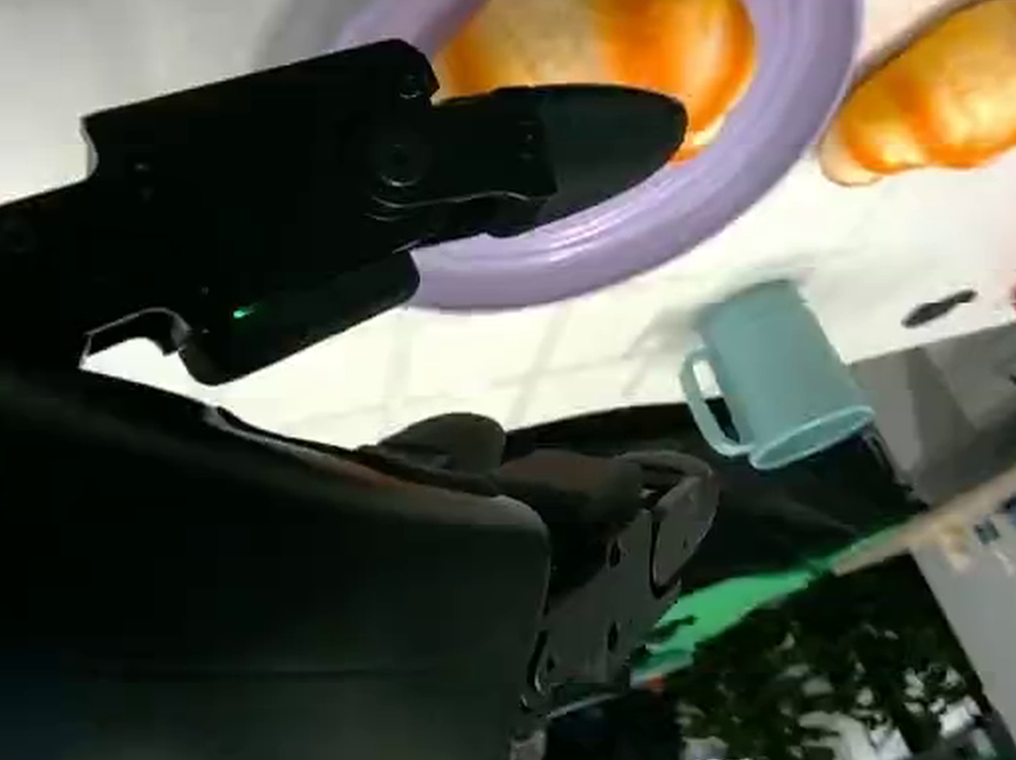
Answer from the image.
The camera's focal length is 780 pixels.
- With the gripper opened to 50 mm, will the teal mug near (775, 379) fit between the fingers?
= No.
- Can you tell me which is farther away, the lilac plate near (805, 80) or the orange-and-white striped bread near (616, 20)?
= lilac plate
